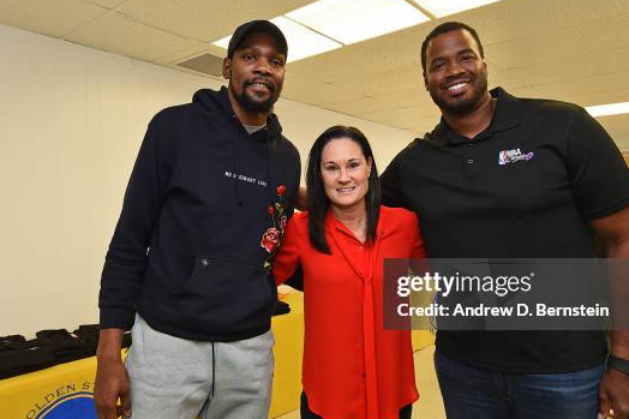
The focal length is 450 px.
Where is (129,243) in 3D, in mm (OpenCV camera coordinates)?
(-529, 96, 1273)

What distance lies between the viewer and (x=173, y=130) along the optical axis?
1.32 metres

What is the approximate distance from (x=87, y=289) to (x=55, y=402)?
1.44 metres

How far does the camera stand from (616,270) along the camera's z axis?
1.22 m

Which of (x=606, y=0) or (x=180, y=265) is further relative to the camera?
(x=606, y=0)

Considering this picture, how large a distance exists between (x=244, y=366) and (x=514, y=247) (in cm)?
84

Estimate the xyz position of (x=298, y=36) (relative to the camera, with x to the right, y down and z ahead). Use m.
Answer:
(-0.12, -1.25, 3.24)

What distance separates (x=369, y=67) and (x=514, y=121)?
9.12 feet

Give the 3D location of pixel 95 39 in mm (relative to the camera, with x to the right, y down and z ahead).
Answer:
(-1599, -1244, 3271)

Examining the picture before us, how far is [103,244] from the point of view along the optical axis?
3591 mm

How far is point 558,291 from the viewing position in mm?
1263

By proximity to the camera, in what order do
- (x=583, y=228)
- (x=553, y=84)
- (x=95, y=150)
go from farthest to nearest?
1. (x=553, y=84)
2. (x=95, y=150)
3. (x=583, y=228)

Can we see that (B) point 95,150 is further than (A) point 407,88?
No

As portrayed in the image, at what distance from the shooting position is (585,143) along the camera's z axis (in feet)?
3.89

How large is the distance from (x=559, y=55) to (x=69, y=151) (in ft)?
12.8

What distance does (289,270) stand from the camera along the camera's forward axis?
1457 millimetres

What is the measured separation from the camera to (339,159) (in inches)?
57.8

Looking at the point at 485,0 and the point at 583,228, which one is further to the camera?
the point at 485,0

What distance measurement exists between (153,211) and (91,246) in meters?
2.57

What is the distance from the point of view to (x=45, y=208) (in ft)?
10.7

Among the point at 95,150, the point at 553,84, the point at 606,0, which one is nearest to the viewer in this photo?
the point at 606,0

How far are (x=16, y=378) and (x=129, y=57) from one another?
8.46 feet

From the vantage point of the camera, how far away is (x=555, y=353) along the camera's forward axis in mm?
1199
